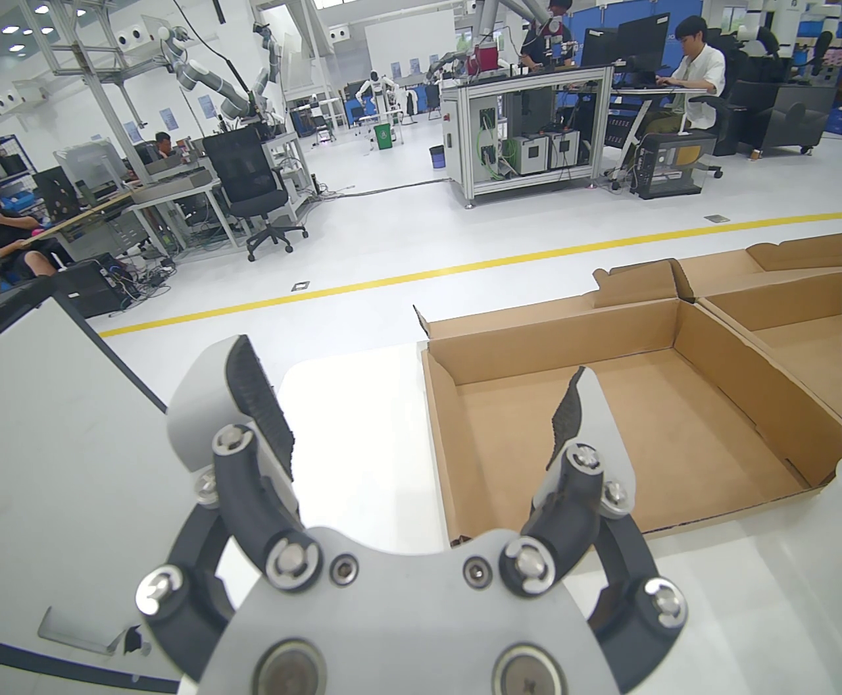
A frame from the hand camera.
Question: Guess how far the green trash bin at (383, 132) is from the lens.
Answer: 562.0 centimeters

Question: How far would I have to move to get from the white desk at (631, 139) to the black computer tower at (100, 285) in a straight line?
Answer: 490.1 centimeters

